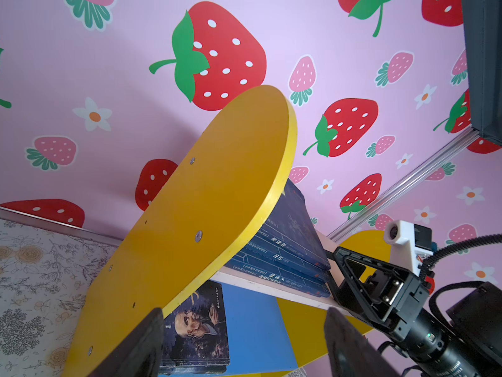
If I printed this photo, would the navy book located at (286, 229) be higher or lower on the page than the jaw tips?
The navy book located at (286, 229) is higher in the photo.
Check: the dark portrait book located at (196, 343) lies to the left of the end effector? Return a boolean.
true
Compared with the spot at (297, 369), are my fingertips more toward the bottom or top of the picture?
The fingertips are closer to the top edge than the spot at (297, 369).
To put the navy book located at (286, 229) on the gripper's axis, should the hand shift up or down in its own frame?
Move down.
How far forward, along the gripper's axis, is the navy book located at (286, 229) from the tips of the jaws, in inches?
5.7 inches or so.
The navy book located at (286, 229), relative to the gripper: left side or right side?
For the navy book located at (286, 229), it's right.
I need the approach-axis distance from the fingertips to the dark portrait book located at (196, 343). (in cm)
16.4 centimetres along the approach axis.
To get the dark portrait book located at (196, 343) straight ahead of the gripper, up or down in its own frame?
Move down.
